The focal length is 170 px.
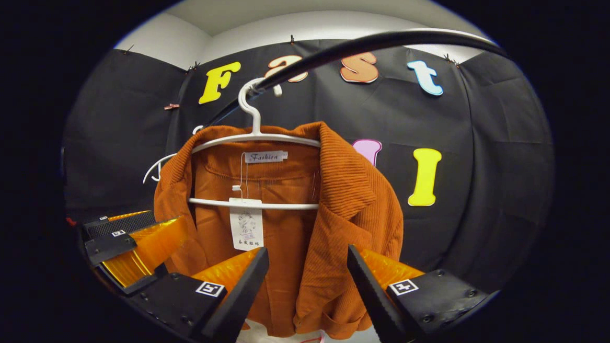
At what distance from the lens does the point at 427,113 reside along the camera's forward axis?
1.944 feet

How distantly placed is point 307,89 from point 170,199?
73.8 centimetres

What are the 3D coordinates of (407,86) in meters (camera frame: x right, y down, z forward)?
(0.511, -0.485, 0.606)

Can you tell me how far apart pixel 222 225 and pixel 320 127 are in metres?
0.21

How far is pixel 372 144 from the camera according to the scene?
0.64 m

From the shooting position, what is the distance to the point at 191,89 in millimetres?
785

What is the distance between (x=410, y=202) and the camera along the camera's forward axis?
58.8 cm

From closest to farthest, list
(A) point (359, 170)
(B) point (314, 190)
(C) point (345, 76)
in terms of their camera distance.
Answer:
(A) point (359, 170), (B) point (314, 190), (C) point (345, 76)

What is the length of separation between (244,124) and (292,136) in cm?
64.3

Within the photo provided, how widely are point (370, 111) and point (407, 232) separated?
0.63m

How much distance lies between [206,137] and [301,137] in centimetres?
13.3

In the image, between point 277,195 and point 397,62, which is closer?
point 277,195

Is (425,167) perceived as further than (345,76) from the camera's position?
No

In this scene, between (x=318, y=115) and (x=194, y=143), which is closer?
(x=194, y=143)

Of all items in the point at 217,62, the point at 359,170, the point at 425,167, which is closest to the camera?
the point at 359,170

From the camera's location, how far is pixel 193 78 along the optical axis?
2.587 ft

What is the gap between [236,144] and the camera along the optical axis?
215 millimetres

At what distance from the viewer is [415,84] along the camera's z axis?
59.7 centimetres

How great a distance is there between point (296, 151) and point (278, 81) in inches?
4.08

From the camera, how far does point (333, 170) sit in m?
0.18

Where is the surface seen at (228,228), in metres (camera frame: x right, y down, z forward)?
(-0.117, 0.099, 0.222)

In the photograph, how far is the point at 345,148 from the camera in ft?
0.64

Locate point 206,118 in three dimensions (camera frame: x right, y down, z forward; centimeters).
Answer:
(-55.1, -33.7, 76.9)
